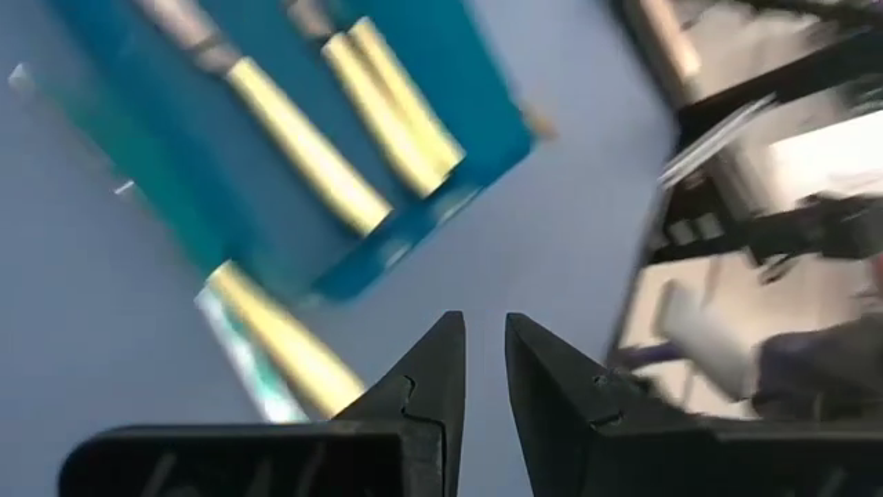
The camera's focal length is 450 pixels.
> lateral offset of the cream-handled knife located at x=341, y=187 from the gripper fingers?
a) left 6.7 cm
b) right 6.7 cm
a)
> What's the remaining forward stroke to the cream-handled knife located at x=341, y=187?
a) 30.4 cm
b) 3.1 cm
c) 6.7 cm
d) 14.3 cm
d)
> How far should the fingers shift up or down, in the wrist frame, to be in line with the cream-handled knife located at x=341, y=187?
up 0.6 cm
